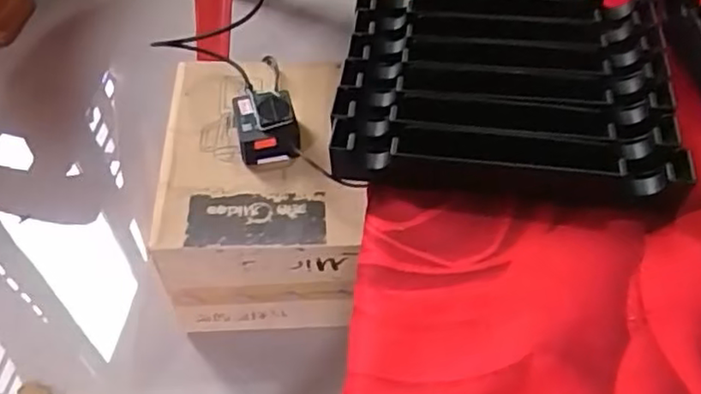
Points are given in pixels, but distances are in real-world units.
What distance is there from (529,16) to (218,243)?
432 millimetres

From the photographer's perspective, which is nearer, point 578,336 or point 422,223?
point 578,336

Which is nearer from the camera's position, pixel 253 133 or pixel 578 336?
pixel 578 336

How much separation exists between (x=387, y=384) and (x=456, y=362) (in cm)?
3.5

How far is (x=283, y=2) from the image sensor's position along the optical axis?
1.406 m

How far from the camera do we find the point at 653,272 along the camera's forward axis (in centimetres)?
35.0

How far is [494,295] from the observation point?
0.345 meters

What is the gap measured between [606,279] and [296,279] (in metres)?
0.490

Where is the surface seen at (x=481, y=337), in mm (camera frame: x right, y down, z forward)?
(66, 71, 329)

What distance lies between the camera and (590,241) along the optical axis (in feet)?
1.199

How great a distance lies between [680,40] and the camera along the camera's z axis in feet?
1.471

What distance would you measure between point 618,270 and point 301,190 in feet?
1.614

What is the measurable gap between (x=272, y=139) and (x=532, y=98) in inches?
17.60

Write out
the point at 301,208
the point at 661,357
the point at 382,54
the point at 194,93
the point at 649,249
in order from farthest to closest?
the point at 194,93 > the point at 301,208 > the point at 382,54 > the point at 649,249 > the point at 661,357

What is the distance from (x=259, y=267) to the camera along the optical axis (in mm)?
763

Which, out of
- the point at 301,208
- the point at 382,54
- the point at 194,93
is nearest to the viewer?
the point at 382,54

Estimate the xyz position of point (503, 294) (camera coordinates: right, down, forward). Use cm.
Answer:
(8.1, 5.1, 34.6)

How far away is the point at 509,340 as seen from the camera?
32.7 centimetres

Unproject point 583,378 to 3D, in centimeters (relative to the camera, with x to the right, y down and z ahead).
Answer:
(11.3, 8.8, 31.7)

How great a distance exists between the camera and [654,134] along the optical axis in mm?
376

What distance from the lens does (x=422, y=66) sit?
16.44 inches

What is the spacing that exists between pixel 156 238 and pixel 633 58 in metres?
0.522
